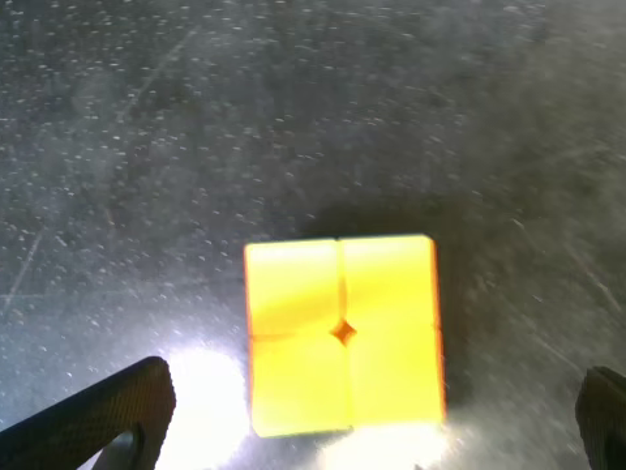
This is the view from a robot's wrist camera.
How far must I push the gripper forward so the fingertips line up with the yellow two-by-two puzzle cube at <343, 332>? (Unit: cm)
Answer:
about 1.5 cm
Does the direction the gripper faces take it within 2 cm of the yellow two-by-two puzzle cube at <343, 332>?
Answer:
yes
